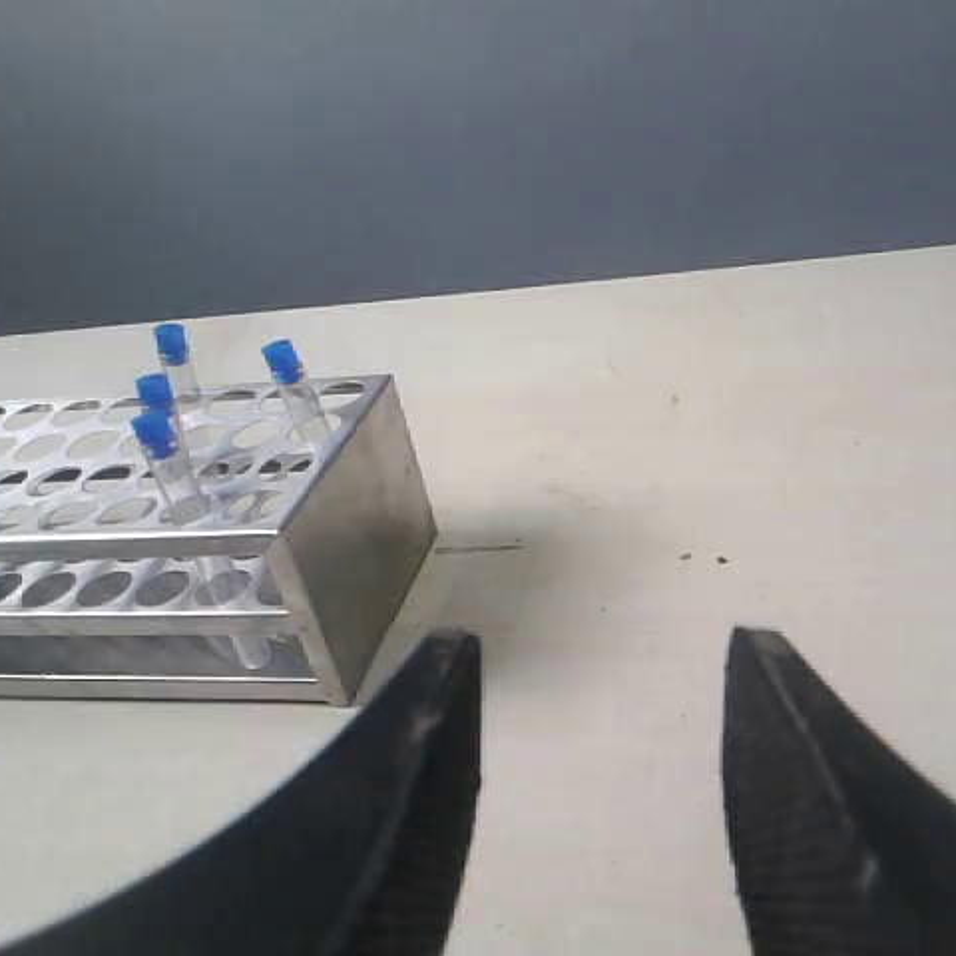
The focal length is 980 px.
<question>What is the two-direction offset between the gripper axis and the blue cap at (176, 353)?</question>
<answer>18.5 centimetres left and 4.5 centimetres down.</answer>
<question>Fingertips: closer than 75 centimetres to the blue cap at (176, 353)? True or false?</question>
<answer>True.</answer>
